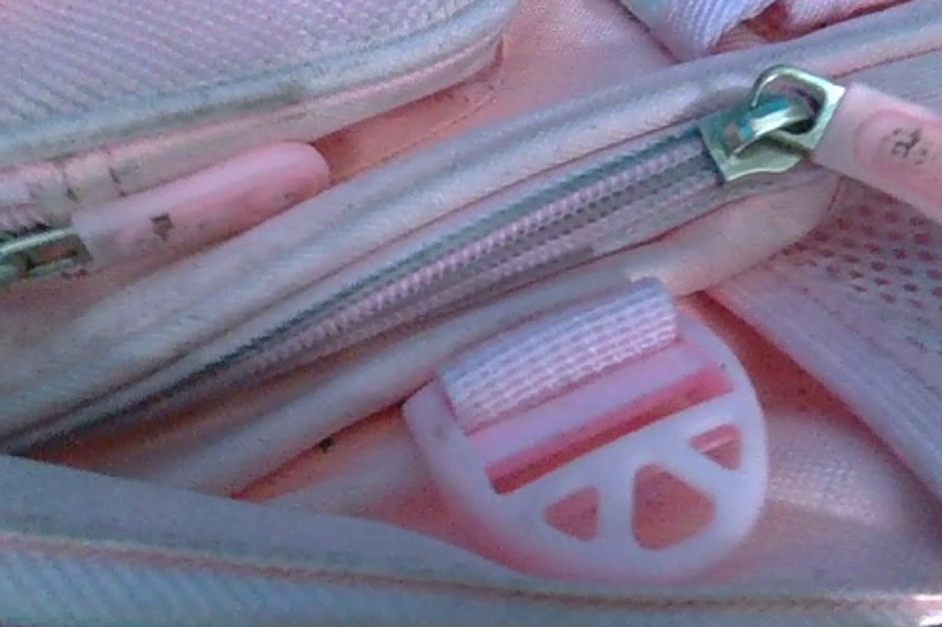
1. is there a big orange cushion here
No.
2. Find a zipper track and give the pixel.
x=490, y=251
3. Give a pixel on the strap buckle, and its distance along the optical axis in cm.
x=595, y=451, 8 centimetres
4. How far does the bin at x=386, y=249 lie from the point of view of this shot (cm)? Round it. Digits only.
Not found.
